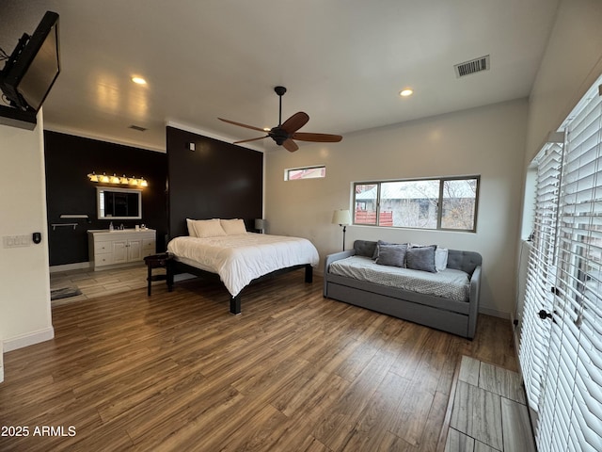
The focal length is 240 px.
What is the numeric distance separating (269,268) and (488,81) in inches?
146

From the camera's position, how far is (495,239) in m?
3.39

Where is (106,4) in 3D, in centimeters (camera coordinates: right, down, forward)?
(-152, -173, 187)

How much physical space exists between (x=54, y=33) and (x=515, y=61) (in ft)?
13.2

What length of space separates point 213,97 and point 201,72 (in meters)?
0.64

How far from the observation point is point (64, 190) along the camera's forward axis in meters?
5.01

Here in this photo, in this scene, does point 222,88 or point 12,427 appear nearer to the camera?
point 12,427

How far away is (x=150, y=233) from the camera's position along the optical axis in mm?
5938

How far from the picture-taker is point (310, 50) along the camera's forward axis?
2.33 metres

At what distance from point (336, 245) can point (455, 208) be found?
2243mm

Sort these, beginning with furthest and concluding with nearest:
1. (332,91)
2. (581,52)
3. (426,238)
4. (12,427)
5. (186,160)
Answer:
(186,160) > (426,238) > (332,91) > (12,427) > (581,52)

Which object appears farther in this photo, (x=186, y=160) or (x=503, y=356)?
(x=186, y=160)

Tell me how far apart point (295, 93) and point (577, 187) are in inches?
115

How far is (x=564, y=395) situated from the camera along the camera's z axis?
40.7 inches

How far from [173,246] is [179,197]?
993 millimetres

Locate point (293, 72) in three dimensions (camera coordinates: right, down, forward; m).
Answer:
(-0.08, -1.74, 2.69)

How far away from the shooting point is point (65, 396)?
1.77 meters

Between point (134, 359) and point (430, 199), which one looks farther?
point (430, 199)

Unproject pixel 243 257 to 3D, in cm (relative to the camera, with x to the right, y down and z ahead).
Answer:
(-81, 44, 335)

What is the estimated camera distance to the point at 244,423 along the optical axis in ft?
5.20

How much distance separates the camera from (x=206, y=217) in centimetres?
512

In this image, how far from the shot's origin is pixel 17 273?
2.34 m

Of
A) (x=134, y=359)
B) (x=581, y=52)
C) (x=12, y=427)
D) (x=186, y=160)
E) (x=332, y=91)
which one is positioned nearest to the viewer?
(x=581, y=52)
